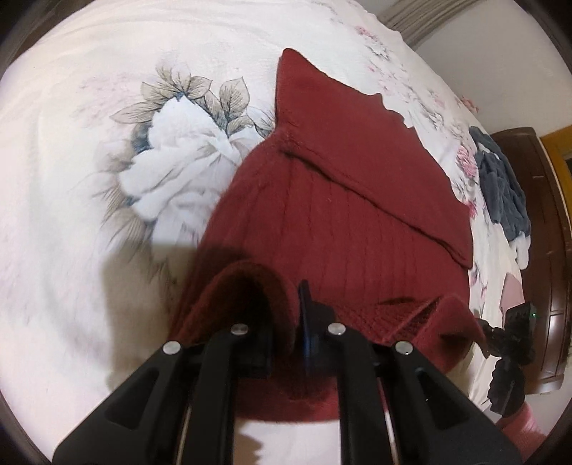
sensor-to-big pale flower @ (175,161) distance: 125mm
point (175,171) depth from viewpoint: 124mm
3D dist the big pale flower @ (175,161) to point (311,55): 328mm
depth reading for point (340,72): 315mm
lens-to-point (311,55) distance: 286mm
